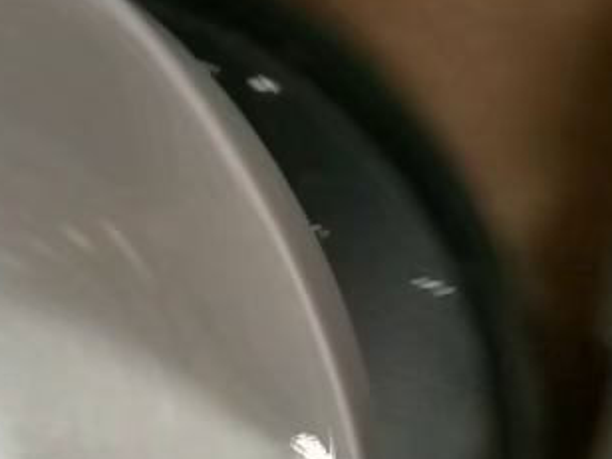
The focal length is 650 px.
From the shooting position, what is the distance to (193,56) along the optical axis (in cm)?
21.8

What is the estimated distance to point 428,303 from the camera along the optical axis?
0.722ft

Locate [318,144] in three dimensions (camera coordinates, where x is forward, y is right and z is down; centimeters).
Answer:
(21.8, 0.5, -2.8)

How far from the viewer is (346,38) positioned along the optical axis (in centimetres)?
20.8

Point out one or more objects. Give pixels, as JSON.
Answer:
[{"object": "plate", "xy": [30, 310]}]

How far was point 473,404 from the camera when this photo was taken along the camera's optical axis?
222 millimetres

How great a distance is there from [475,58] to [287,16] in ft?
0.210

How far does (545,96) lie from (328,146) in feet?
0.247

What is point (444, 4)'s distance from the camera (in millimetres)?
216

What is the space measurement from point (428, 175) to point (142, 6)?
0.351ft

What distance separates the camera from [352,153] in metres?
0.216

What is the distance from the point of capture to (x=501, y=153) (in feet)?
0.712

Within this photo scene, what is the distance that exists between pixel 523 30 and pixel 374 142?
63 mm

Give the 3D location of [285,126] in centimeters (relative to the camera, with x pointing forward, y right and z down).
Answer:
(21.8, -0.6, -3.4)

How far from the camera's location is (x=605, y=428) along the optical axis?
218mm
